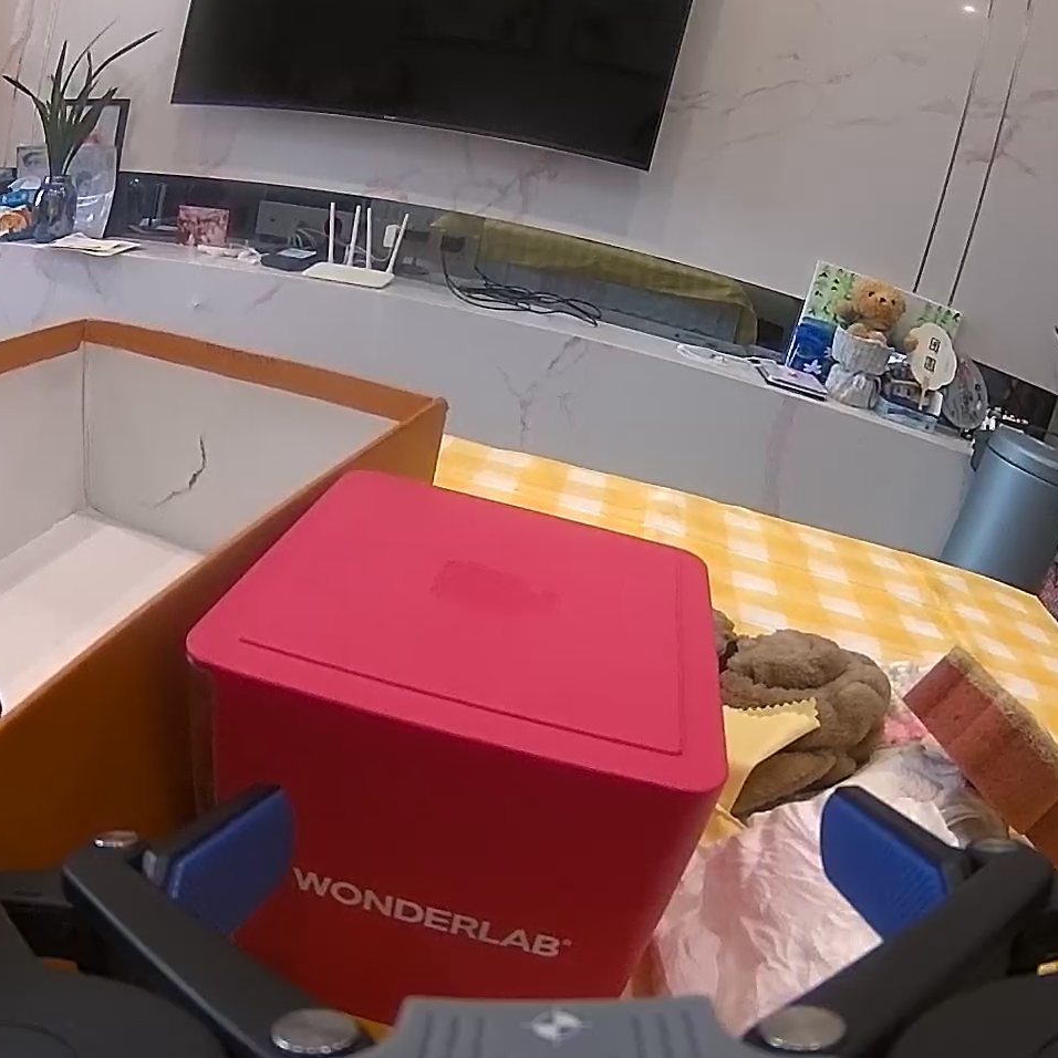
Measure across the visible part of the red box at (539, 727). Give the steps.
Actual size ~ 11.1 cm
Edge pixels: (215, 765), (719, 707)
Apparent size = sqrt((719 - 215)**2 + (765 - 707)**2) = 507 px
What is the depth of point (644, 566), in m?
0.236
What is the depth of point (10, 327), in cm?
176.9
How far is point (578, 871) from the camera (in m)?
0.168
